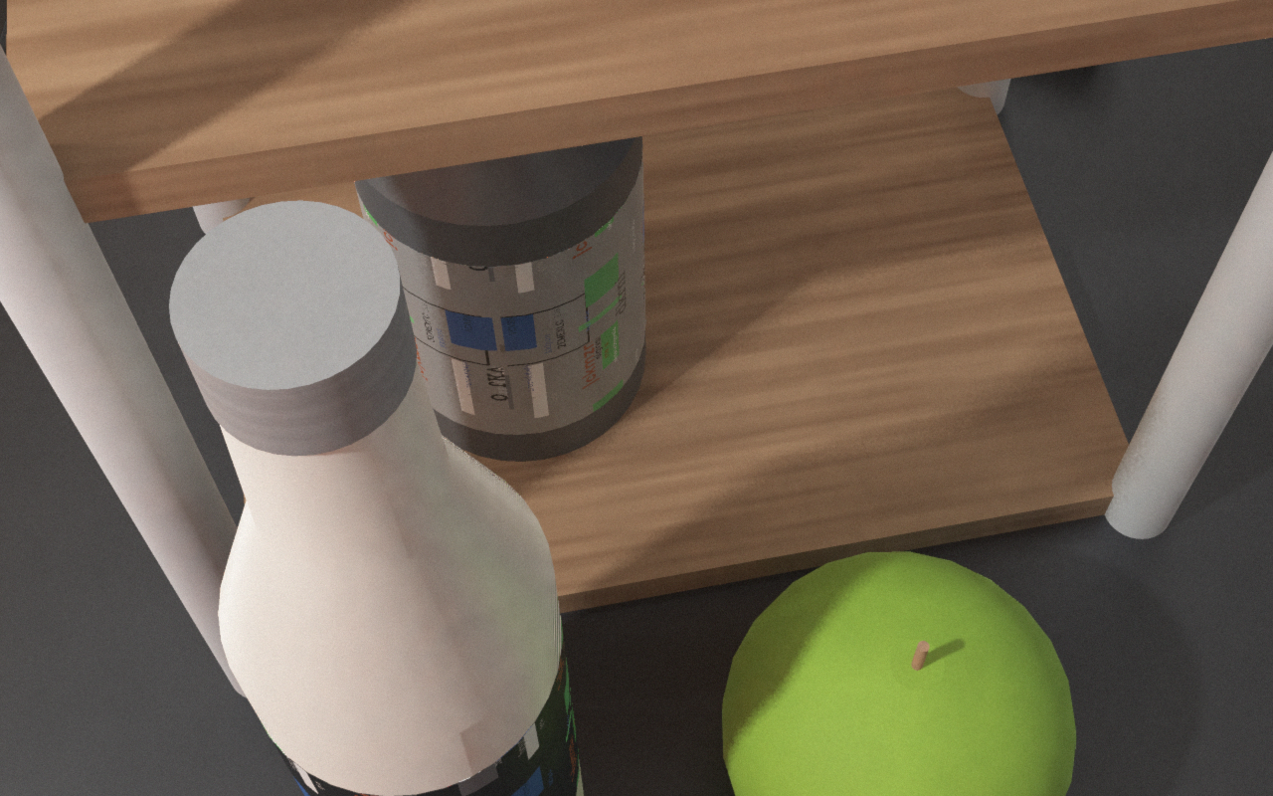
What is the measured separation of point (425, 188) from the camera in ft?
1.183

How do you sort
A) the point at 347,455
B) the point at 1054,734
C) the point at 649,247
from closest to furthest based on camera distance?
the point at 347,455 < the point at 1054,734 < the point at 649,247

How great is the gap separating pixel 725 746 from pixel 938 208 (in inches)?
7.66

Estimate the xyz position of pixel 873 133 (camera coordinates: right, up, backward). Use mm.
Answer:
(74, 82, -511)

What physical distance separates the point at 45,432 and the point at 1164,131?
355 mm

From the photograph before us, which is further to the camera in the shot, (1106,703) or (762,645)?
(1106,703)

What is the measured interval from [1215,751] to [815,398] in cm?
13.9

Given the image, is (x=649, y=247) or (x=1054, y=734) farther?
(x=649, y=247)

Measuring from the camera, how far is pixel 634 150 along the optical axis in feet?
1.234

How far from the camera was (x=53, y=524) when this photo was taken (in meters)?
0.457

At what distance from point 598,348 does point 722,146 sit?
0.117m

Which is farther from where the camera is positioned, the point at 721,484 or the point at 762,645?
the point at 721,484

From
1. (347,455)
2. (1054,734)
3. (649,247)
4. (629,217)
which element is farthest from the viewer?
(649,247)

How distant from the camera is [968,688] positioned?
1.150 ft

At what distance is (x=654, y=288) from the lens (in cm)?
48.2

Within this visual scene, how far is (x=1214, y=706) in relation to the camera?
0.425m

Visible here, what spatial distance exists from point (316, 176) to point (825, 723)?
16.1 cm

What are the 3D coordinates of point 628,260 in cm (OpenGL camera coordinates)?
(-0.2, 3.4, -40.4)

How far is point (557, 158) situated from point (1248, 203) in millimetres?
146

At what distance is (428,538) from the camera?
0.255 metres

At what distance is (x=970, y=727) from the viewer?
34.7 cm

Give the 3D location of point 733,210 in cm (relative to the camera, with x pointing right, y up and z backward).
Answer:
(2.9, 5.7, -49.7)

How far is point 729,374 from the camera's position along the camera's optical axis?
0.466m
